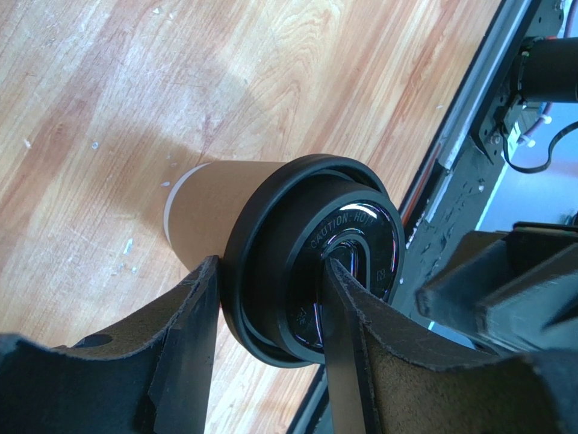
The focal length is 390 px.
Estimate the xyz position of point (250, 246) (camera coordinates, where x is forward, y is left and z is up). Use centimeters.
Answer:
(12.9, 1.3, -1.0)

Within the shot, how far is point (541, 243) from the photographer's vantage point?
0.664ft

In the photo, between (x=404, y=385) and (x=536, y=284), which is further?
(x=536, y=284)

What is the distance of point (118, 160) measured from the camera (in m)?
0.19

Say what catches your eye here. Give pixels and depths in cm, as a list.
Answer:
- takeout coffee (218, 210): 15.2 cm
- table (17, 119): 15.5 cm

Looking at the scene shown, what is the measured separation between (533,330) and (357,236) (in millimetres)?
89

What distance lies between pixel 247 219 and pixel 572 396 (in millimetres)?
106

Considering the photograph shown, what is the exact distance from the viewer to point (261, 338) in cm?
14.3

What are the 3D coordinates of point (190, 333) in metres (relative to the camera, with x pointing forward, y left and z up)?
(0.083, 0.021, -0.025)

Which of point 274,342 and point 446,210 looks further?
point 446,210

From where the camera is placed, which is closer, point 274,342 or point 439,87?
point 274,342

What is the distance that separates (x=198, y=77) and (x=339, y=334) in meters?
0.16

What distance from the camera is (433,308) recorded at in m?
0.18

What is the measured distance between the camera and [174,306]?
9.4 centimetres

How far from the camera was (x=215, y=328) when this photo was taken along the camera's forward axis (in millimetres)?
120

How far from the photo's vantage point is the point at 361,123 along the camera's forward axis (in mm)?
297

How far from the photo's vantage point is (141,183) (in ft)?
0.65

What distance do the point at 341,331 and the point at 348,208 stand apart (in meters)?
0.06
